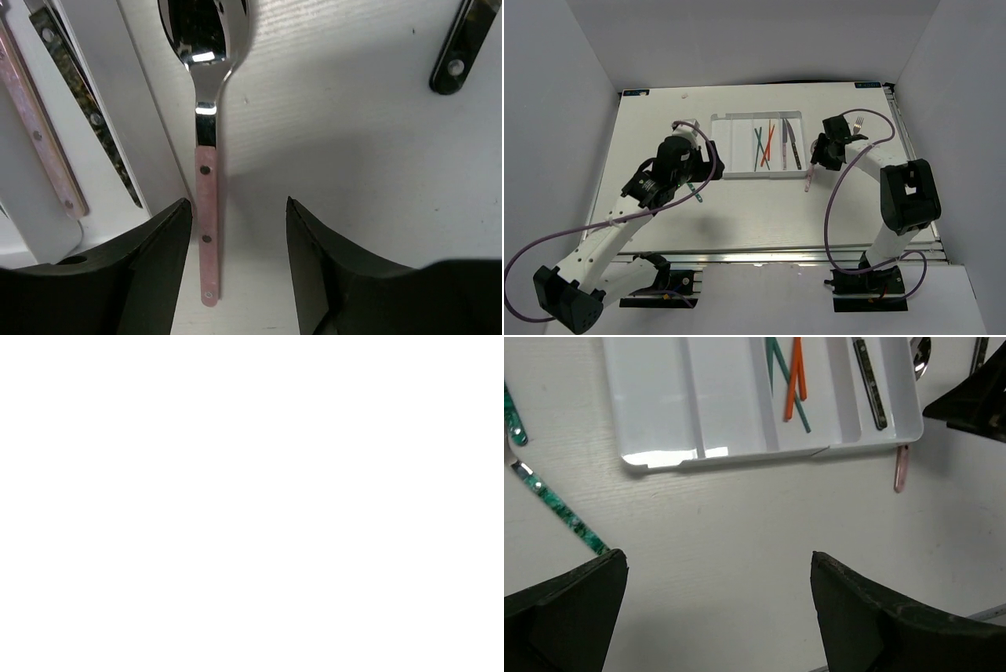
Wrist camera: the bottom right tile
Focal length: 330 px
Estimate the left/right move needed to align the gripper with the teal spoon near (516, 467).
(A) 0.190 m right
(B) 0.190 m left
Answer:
B
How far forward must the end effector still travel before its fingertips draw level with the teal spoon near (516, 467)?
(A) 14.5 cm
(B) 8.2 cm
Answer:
A
